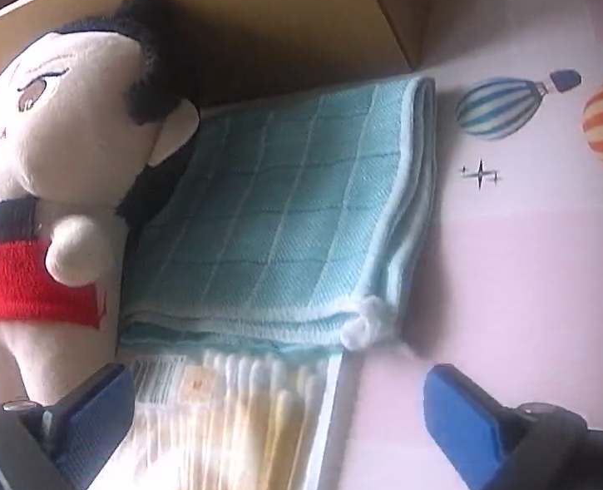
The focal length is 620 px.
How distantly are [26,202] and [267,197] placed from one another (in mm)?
122

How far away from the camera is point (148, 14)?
321 millimetres

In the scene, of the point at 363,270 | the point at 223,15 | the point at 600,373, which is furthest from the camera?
the point at 223,15

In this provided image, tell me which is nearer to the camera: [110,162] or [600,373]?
[600,373]

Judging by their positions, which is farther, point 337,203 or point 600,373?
point 337,203

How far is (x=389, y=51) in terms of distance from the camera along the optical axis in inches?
12.44

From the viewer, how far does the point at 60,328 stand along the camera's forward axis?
0.278 metres

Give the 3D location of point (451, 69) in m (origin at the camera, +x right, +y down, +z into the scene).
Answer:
(0.079, -0.091, 0.312)

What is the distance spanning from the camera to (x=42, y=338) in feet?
0.906

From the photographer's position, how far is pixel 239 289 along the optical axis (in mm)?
284

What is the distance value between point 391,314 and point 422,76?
125mm

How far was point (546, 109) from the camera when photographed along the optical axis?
265 mm

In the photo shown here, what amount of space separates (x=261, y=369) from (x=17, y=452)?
17.7cm

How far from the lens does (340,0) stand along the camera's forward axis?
0.975 ft

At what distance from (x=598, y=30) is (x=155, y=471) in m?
0.296

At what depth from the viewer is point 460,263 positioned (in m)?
0.245

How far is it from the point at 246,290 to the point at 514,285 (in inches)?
4.68

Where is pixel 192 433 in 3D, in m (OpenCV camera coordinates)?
(-0.045, 0.080, 0.252)

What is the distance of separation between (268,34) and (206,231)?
0.114m

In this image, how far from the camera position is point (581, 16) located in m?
0.287

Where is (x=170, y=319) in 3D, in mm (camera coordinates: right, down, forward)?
(-63, 36, 295)

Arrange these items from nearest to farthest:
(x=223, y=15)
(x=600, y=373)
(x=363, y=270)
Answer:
(x=600, y=373) → (x=363, y=270) → (x=223, y=15)

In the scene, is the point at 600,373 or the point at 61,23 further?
the point at 61,23
